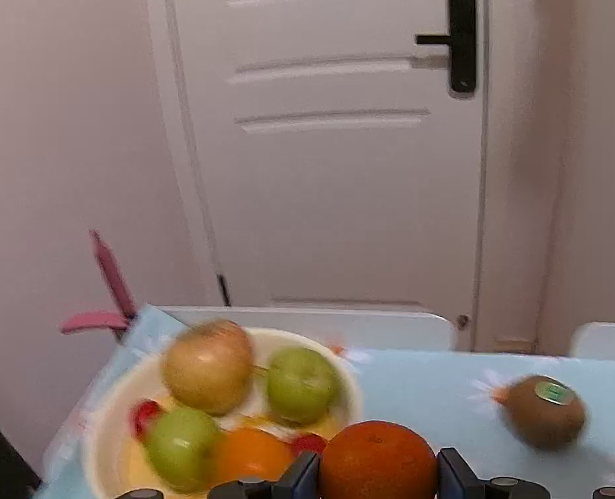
Q: Estimate the true distance between the white door at column 334, row 90 and the cream fruit bowl at column 105, row 421. Measure in millimeters. Tell me briefly.
A: About 1014 millimetres.
Q: I'm checking: the white door at column 334, row 90 further than 900 millimetres from the camera?
A: yes
Q: Would you say the brown kiwi at column 546, row 411 or the spot at column 225, row 259 is farther from the camera? Answer in a sentence.
A: The spot at column 225, row 259 is farther.
Q: Which is the closer of the two, the small dark-orange tangerine at column 378, row 476 or the cream fruit bowl at column 105, row 421? Answer in a sentence.
A: The small dark-orange tangerine is nearer.
Q: What's the depth to the spot at column 476, row 192 (millimeters)? Tell me briefly.
A: Close to 1205 millimetres.
Q: Depth estimate for the spot at column 388, row 45, please. Measure in millimeters. Tell me briefly.
A: Depth: 1098 millimetres.
